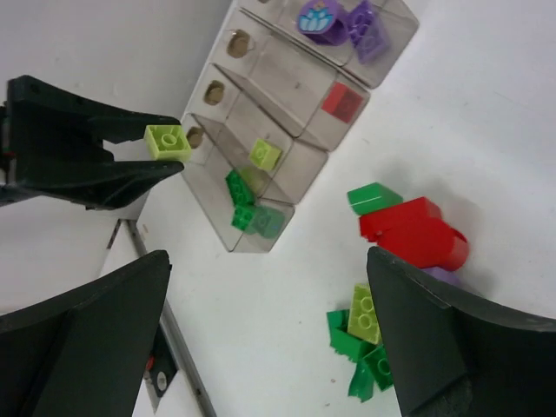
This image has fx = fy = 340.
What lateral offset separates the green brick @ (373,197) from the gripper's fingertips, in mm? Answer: I'd say 88 millimeters to the right.
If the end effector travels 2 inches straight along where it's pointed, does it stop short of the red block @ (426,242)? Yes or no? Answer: yes
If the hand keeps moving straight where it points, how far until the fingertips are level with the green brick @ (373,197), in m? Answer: Estimated 0.119 meters.
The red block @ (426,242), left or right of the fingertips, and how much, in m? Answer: It's 0.119 meters to the right.
